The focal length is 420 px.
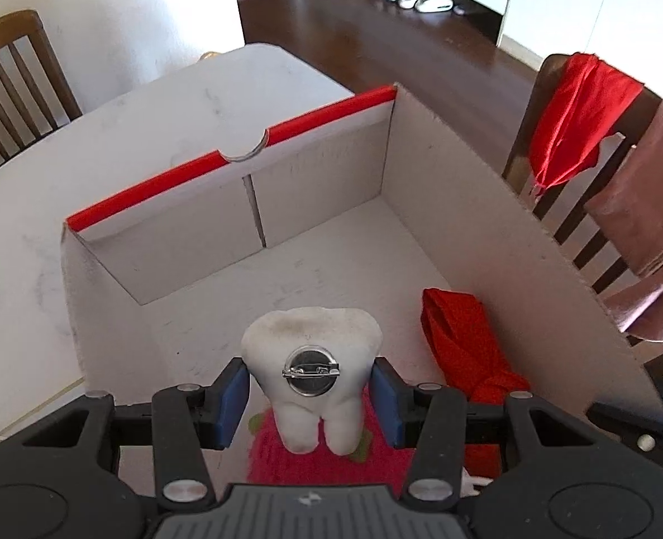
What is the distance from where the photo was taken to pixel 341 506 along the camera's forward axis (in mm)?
56

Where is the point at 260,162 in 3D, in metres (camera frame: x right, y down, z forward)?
(-0.039, -0.060, 0.225)

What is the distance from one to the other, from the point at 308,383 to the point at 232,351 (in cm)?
14.9

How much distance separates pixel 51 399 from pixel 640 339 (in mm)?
692

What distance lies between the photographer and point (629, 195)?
0.44m

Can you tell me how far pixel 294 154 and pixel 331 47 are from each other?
5.558ft

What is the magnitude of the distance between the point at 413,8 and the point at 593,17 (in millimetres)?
991

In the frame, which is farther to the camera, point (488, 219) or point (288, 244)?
point (288, 244)

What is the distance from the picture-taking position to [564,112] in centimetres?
44.7

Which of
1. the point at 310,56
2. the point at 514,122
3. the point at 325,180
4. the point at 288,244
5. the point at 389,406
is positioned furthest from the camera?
the point at 310,56

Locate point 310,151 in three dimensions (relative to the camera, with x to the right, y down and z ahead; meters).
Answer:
(-0.012, -0.070, 0.241)

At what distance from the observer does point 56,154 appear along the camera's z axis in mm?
357

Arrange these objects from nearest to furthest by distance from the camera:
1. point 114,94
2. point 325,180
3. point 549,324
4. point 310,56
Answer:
point 549,324 < point 325,180 < point 114,94 < point 310,56

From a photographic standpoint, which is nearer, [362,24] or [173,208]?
[173,208]

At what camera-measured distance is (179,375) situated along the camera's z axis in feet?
0.84

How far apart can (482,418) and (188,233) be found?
201 mm

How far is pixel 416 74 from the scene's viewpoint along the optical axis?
1561 millimetres

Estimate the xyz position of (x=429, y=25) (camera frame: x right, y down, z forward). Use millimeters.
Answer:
(499, -1202, 1770)

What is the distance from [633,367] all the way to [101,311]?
0.26m

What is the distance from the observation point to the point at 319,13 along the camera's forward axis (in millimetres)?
1837

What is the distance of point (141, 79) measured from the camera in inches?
40.72

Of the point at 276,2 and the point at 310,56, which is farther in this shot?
the point at 276,2

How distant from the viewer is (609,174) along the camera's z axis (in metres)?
0.49
